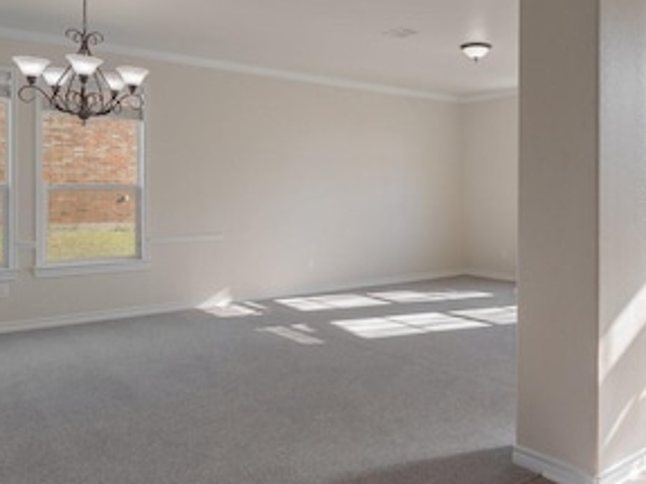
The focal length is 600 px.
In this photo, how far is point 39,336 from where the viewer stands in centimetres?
606

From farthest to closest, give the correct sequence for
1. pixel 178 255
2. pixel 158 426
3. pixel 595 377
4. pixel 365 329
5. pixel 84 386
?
pixel 178 255, pixel 365 329, pixel 84 386, pixel 158 426, pixel 595 377

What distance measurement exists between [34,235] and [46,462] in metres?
3.45

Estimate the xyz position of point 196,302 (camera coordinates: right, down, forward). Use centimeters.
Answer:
(-128, 63, 719)

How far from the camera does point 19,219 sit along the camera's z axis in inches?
247

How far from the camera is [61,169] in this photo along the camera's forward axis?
255 inches

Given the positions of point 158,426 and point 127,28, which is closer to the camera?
point 158,426

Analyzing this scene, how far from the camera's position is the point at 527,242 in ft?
8.55

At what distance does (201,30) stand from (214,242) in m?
2.42

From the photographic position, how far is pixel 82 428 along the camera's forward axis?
3.78m

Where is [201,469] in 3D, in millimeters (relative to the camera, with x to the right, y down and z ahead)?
(-515, 1042, 3124)

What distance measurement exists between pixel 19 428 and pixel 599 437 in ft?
10.2

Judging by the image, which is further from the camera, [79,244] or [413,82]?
[413,82]

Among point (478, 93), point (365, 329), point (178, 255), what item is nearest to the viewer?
point (365, 329)

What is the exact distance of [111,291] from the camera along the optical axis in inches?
265

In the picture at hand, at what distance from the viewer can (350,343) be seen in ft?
17.3

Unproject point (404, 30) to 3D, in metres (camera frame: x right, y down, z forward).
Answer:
(0.76, -1.95, 5.39)

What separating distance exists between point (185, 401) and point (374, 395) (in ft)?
3.78

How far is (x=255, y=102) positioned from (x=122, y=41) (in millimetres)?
1559

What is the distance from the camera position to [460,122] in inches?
354

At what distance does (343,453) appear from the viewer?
3131mm

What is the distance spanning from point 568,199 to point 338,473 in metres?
1.63

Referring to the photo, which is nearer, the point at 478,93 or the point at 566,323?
the point at 566,323
